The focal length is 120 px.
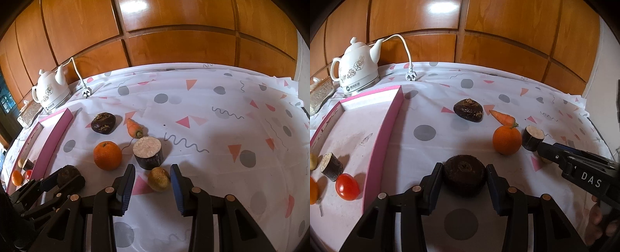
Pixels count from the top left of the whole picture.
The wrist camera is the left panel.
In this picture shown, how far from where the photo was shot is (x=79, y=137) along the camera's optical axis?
207 mm

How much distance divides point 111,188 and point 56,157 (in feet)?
0.63

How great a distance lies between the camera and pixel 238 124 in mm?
170

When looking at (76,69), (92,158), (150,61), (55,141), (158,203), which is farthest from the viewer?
(150,61)

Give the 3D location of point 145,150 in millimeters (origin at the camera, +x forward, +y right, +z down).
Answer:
(138, -7, 18)

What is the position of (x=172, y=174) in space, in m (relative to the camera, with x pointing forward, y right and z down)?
(0.109, 0.019, 0.038)

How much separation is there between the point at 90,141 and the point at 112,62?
341 millimetres

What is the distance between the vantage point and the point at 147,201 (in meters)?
0.12

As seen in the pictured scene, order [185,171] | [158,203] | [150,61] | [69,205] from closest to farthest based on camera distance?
[69,205] → [158,203] → [185,171] → [150,61]

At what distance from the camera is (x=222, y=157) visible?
13.8 cm

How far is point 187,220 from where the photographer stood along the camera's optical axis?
0.319 feet

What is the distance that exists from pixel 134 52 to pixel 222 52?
0.30 meters

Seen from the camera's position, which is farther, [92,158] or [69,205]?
[92,158]

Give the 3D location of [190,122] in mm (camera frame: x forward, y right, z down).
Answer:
(193, 65, -23)

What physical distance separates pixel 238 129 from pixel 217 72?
8.97 inches

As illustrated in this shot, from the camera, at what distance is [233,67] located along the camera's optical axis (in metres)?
0.29

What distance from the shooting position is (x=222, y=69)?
0.30 meters

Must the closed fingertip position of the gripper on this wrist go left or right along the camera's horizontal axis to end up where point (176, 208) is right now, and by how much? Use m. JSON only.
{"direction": "right", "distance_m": 0.024}

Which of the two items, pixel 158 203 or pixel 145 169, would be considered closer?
pixel 158 203

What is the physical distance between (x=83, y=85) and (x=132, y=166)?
0.35m

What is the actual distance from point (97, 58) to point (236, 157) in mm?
522

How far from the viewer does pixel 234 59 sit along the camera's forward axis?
27.5cm

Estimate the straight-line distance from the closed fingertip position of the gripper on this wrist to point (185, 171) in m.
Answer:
0.04

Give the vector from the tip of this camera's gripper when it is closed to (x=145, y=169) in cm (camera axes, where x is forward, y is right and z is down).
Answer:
(1.7, -0.9, 0.6)

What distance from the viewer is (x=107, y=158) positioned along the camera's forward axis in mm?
137

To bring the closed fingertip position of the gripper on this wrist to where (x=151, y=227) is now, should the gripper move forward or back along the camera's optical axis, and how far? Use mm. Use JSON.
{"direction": "back", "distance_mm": 32}
